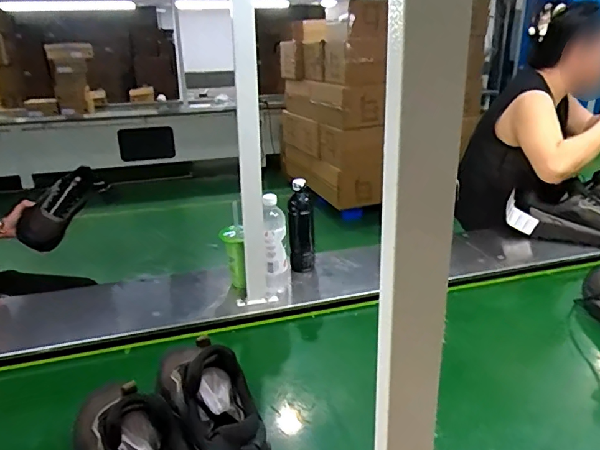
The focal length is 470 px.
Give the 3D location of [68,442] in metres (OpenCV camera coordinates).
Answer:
(-0.326, 0.307, 0.664)

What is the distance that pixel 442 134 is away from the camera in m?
0.270

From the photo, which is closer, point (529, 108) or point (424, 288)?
point (424, 288)

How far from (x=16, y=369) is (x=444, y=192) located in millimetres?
925

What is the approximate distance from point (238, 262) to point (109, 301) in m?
0.349

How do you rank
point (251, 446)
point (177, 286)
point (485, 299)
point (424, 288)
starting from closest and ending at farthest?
point (424, 288)
point (251, 446)
point (485, 299)
point (177, 286)

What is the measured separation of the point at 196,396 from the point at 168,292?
56.8 cm

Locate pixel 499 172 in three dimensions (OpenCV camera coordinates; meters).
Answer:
(0.590, -0.155, 1.394)

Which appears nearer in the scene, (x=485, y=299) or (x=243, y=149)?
(x=243, y=149)

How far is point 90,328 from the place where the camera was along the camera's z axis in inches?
44.88

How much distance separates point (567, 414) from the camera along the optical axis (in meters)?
0.729

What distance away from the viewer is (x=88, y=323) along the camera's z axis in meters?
1.140

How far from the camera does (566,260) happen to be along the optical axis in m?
1.161

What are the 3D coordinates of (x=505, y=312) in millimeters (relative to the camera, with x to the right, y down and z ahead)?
(435, 187, 1001)

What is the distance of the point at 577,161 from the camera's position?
3.788 ft

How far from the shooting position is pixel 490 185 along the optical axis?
1421mm

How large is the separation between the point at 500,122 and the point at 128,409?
1.212 metres

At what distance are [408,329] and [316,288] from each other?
2.518ft

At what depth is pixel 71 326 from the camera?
112.1 centimetres

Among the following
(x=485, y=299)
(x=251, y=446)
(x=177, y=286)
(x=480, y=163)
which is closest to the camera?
(x=251, y=446)

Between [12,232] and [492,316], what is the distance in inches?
50.51

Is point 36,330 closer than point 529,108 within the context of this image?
Yes

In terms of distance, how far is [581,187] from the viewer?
49.01 inches
